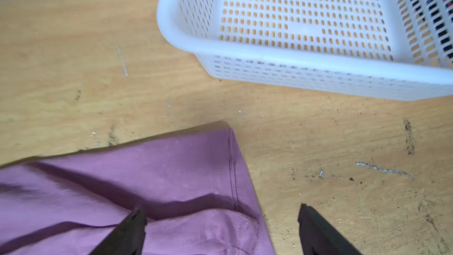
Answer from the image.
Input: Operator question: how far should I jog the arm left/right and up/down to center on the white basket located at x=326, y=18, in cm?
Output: 17.0 centimetres to the right and 7.9 centimetres up, roughly.
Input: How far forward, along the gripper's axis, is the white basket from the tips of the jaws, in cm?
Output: It's 26.0 centimetres.
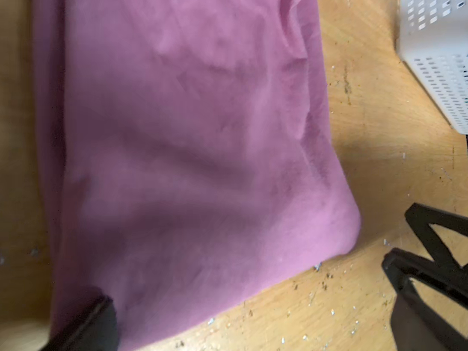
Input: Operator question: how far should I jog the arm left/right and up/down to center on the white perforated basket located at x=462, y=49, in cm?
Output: 21.9 centimetres to the right and 3.6 centimetres up, roughly.
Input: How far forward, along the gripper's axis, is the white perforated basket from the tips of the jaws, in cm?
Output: It's 24.0 centimetres.
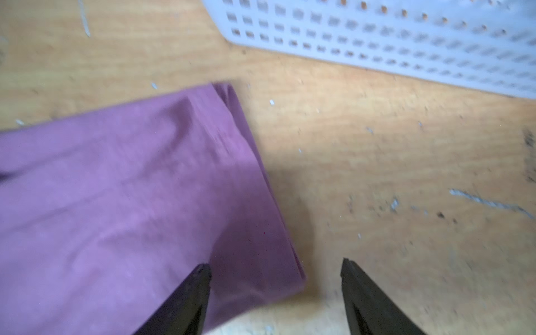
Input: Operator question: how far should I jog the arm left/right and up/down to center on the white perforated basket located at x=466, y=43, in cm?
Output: 11.6 centimetres to the right and 9.9 centimetres up, roughly.
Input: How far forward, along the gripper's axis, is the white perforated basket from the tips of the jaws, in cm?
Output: It's 6.8 centimetres.
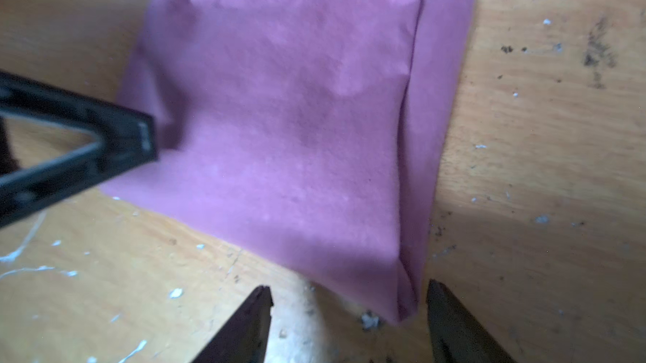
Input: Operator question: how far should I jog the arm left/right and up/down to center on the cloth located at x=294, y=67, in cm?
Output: 2.4 centimetres to the left and 7.2 centimetres up, roughly.
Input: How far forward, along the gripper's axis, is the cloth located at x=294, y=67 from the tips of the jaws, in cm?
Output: It's 6.5 centimetres.
